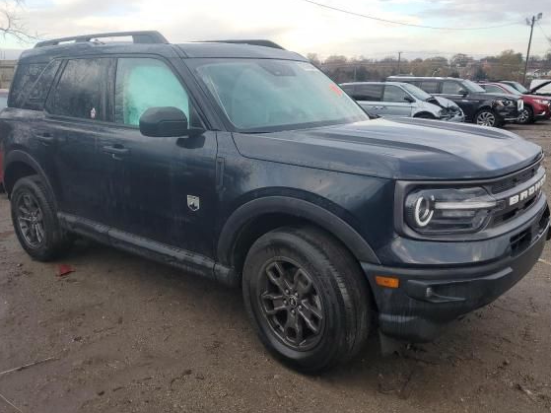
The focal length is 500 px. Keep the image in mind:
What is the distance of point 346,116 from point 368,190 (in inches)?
56.9

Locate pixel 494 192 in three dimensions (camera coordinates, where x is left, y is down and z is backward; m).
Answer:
(-1.13, -0.07, -2.62)

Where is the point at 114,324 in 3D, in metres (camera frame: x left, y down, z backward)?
(1.16, 0.86, -3.63)

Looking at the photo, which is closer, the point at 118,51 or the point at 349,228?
the point at 349,228

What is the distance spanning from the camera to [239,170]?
9.87 ft

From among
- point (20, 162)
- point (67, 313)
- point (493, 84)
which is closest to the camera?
point (67, 313)

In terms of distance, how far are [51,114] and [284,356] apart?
9.78ft

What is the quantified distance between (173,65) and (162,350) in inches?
75.3

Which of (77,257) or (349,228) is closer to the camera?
(349,228)

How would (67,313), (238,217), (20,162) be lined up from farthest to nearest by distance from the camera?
(20,162) > (67,313) > (238,217)

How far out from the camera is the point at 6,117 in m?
4.82

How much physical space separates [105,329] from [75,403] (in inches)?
32.9

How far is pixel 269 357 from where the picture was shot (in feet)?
10.5

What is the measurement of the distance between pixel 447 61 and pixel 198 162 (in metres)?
53.0

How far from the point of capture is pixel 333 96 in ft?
13.4

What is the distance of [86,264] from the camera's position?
15.8 feet

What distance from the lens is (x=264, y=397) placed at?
2.80 m

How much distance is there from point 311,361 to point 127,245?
1.76 meters

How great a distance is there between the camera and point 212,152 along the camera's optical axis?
10.3 ft

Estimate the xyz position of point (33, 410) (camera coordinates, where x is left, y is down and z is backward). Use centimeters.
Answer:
(131, 110, -270)

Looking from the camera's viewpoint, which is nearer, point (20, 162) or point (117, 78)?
point (117, 78)

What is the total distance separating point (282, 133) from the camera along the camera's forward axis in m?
3.15

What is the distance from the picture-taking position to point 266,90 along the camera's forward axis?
357cm
